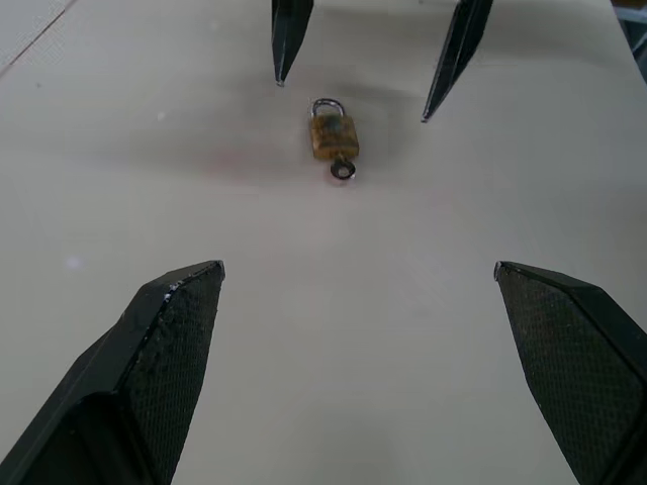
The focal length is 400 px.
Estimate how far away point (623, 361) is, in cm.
6.0
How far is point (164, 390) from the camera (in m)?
0.07
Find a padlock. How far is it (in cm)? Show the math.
Pixel: (334, 134)
Opposite edges: (313, 141), (356, 135)
Size in the image = √((356 − 313)² + (141 − 135)²) = 43 px
Actual size ≈ 2.1 cm
Depth = focal length × actual size / size in the image = 400 × 2.1 / 43 = 19.5 cm
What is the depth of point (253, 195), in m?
0.18
